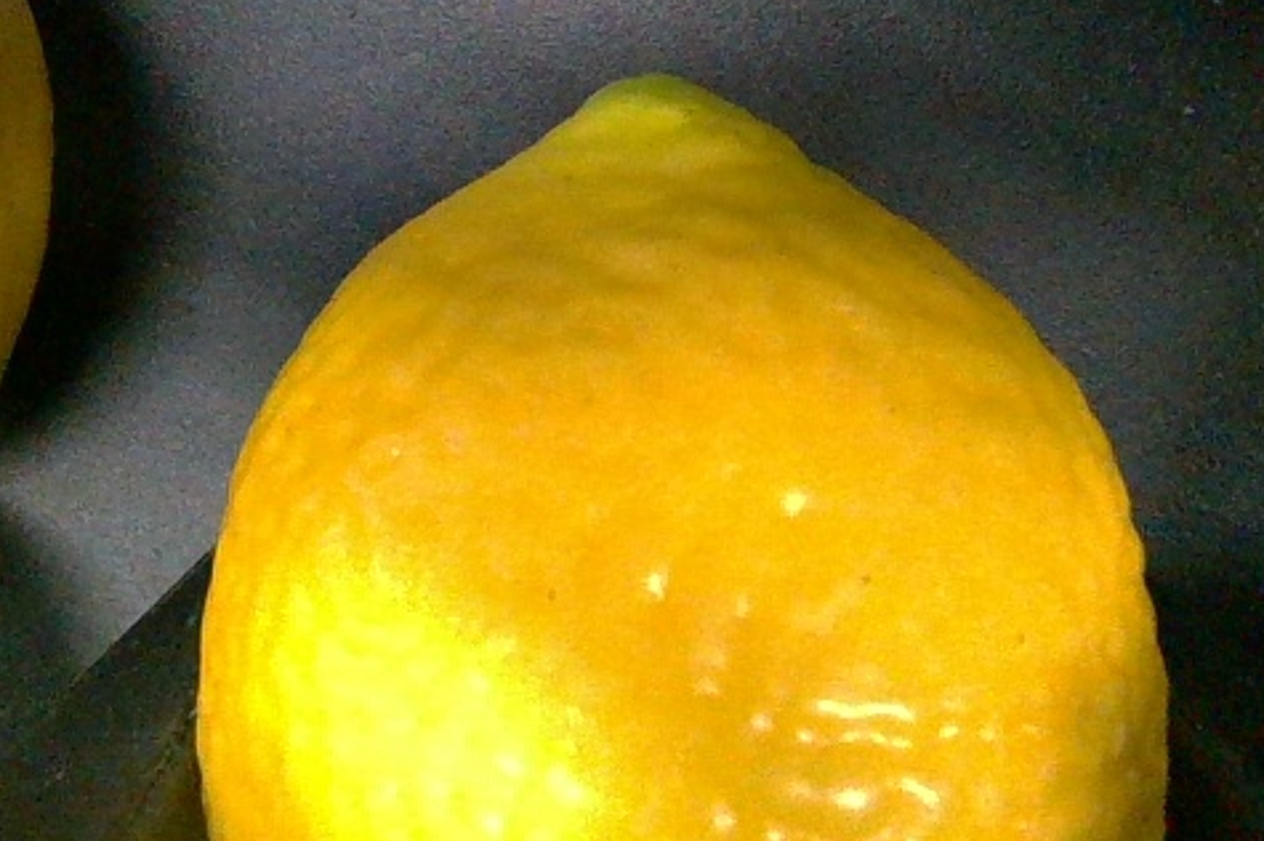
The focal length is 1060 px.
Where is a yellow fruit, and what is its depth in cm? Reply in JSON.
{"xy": [677, 541], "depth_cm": 5.6}
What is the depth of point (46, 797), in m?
0.060
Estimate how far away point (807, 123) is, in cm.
9.6
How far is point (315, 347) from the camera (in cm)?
6.8
